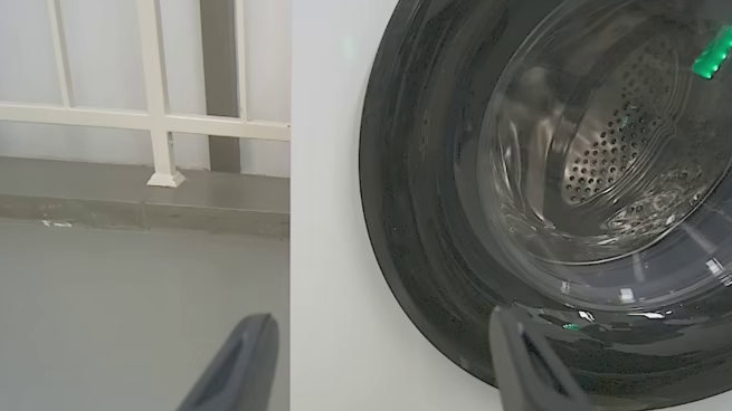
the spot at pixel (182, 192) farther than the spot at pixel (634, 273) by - 23 inches
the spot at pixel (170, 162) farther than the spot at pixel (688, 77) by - 26 inches
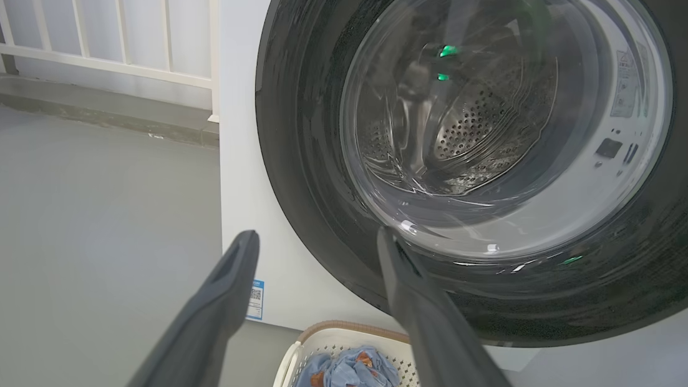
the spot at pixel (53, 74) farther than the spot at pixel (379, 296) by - 32 inches
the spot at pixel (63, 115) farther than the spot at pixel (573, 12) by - 32 inches
